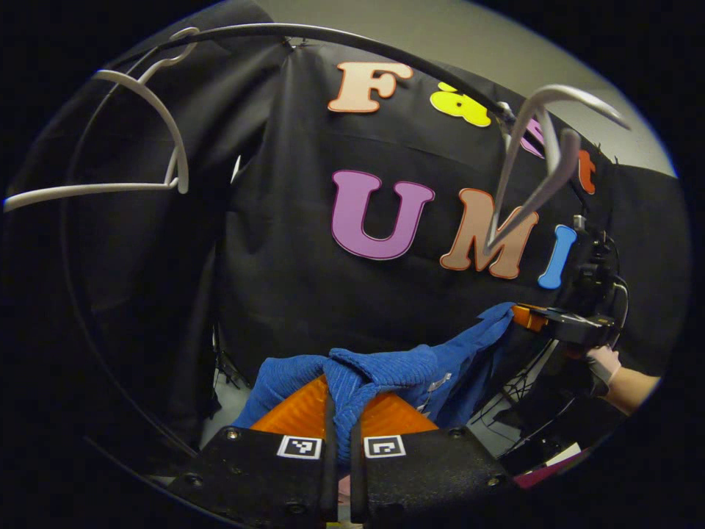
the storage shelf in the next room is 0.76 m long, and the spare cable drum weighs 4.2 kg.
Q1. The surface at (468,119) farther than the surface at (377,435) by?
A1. 49.3 centimeters

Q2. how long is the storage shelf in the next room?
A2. the storage shelf is 0.76 m long.

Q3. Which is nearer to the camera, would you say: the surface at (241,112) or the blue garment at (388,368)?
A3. The blue garment at (388,368)

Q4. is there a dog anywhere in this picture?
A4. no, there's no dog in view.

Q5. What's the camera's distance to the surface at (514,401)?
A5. 86.8 centimeters

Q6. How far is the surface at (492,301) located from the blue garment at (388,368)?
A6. 76.5 centimeters

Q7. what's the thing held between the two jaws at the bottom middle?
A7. a blue garment

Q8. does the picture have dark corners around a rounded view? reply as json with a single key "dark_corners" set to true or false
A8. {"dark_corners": true}

